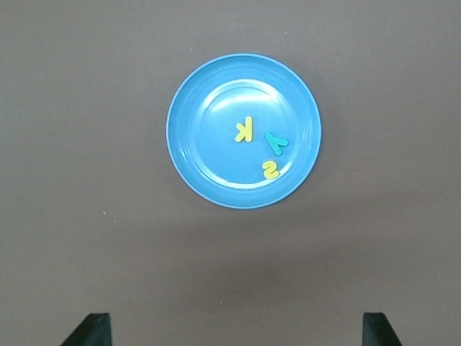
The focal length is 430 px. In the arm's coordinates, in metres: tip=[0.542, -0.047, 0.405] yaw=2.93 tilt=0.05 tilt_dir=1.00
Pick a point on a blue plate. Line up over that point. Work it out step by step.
Blue plate: pixel (243, 122)
Spot straight below the gripper: (262, 168)
Error right in the picture ≈ -0.023 m
Error up in the picture ≈ 0.060 m
Picture right, in the arm's axes = (cos(yaw), sin(yaw)) = (cos(2.93), sin(2.93)) = (-0.978, 0.210)
Picture up, in the arm's axes = (-sin(yaw), cos(yaw)) = (-0.210, -0.978)
Move = error right × picture right + error up × picture up = -0.023 × (-0.978, 0.210) + 0.060 × (-0.210, -0.978) = (0.010, -0.064) m
New position = tip + move = (0.542, -0.047) + (0.010, -0.064) = (0.552, -0.111) m
Length of the move = √(0.010² + (-0.064)²) = 0.065 m
Lined up already (within 0.02 m)? 0.065 ≥ 0.02, so no
